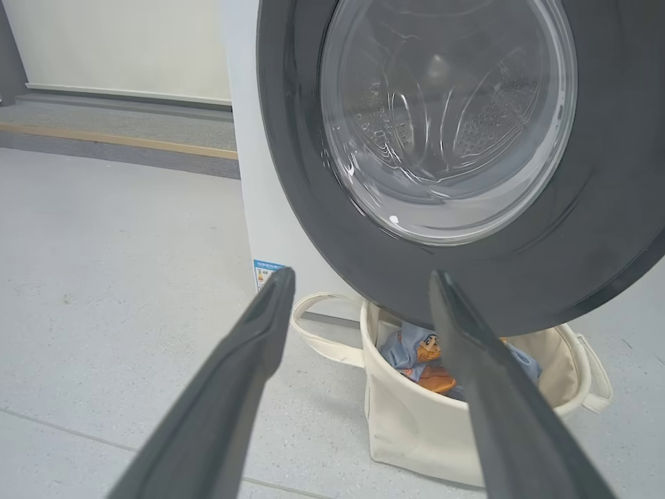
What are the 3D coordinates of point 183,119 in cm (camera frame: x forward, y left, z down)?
(174.9, 71.0, -62.8)

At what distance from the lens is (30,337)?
2.511 feet

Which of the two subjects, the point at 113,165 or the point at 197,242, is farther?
the point at 113,165

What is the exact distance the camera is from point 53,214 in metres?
1.219

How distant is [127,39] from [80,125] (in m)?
0.457

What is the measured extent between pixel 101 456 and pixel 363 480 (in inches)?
16.57

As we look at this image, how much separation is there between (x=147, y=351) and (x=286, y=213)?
419 mm

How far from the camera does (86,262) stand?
0.998 metres

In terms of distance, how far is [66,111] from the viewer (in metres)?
1.833

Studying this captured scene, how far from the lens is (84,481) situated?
52.4cm

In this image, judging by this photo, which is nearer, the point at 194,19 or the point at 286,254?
the point at 286,254

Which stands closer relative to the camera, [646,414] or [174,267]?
[646,414]

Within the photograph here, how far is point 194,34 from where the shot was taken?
1.596m

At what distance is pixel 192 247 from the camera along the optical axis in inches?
41.97

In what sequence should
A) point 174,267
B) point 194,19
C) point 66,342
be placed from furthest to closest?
1. point 194,19
2. point 174,267
3. point 66,342

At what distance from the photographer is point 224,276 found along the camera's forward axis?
95.1 centimetres

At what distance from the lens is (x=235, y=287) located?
911 mm

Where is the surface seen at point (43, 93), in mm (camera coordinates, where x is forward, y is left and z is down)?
(1978, 1554, -846)

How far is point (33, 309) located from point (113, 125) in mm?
1138

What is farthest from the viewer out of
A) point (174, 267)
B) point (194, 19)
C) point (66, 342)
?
point (194, 19)

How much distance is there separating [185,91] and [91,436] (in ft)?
5.328

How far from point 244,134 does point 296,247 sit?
0.735ft

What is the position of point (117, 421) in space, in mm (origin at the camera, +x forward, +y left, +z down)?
(606, 369, 297)
